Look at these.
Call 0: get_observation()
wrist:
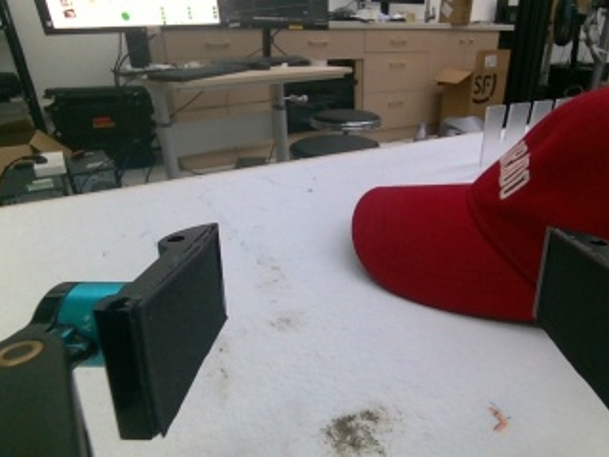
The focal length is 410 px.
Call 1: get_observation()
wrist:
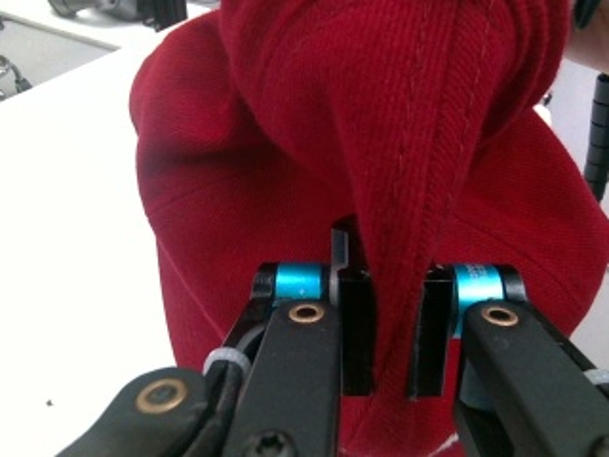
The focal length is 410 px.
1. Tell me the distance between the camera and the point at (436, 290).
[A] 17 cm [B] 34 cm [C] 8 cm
[C] 8 cm
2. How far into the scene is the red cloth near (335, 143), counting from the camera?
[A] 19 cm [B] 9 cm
[B] 9 cm
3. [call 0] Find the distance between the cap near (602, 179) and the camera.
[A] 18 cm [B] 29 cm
[A] 18 cm
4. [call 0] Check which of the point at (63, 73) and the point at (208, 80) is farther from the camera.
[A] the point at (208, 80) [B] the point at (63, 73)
[B] the point at (63, 73)
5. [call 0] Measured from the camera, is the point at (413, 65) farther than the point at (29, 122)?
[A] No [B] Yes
[B] Yes
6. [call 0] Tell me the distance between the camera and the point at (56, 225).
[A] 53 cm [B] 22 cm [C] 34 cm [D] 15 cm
[C] 34 cm
